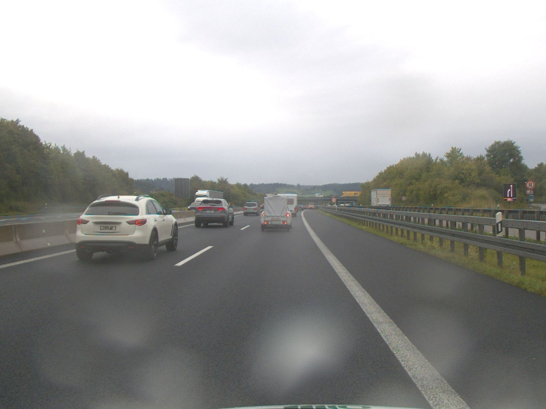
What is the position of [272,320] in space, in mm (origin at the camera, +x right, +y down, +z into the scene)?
(-1, 1447, 7213)

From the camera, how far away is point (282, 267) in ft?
42.9

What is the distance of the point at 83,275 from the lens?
1161 cm

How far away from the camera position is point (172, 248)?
16.8 m

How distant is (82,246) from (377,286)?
7.21 meters

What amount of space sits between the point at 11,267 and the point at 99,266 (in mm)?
2001

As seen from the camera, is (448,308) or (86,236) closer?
(448,308)

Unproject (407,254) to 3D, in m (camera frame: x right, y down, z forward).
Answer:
(4.00, 1.43, 16.25)

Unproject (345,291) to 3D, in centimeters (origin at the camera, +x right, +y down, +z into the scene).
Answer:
(126, 145, 953)

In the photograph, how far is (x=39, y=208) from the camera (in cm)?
8116

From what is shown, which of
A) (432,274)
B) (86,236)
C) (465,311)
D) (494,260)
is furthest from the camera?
(494,260)

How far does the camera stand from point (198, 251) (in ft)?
56.2

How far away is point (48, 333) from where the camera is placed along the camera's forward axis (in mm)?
6655

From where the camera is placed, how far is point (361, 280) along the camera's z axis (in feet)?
36.6

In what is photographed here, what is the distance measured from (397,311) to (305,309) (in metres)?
1.33

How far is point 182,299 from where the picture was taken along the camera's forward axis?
29.4ft

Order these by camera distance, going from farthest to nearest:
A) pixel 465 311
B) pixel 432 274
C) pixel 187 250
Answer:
pixel 187 250
pixel 432 274
pixel 465 311

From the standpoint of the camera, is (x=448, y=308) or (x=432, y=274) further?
(x=432, y=274)

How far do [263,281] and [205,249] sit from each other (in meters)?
7.41

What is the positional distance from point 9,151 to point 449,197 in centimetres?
6094

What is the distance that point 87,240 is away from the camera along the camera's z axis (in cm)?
1324

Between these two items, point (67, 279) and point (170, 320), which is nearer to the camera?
point (170, 320)

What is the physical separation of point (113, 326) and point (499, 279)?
25.5 ft
